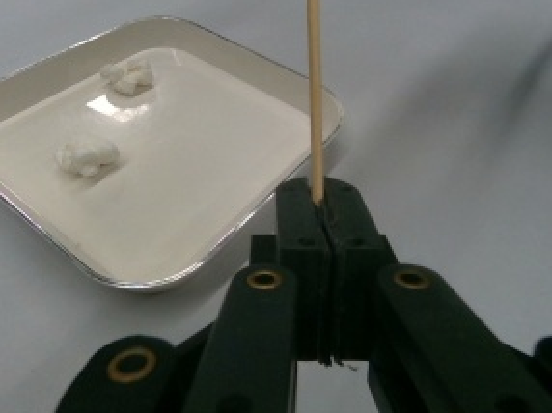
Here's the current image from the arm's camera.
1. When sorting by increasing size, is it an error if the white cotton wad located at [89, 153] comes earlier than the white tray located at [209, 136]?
no
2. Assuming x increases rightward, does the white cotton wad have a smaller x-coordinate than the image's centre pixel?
yes
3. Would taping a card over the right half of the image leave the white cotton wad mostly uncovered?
yes
